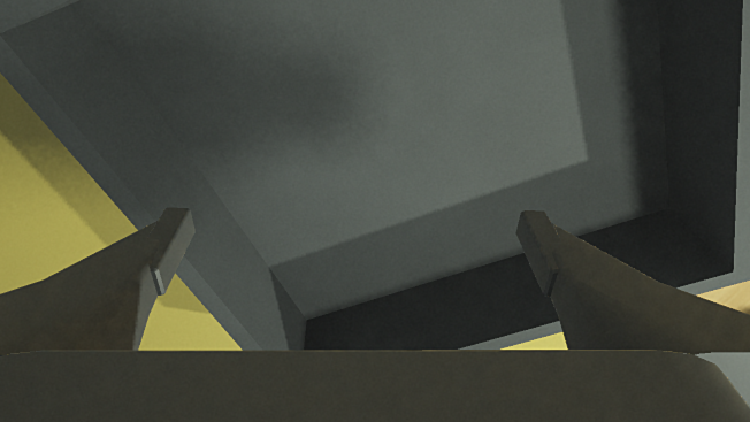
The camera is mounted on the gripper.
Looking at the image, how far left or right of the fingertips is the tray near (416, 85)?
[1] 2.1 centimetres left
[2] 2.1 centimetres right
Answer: [2]
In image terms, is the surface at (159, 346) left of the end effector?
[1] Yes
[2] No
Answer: [1]
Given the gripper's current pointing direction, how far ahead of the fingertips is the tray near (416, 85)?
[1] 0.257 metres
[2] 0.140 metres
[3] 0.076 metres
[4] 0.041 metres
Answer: [3]
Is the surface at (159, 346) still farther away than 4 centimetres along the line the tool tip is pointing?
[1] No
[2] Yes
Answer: [2]
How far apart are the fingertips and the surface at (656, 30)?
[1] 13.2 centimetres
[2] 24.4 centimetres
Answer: [1]
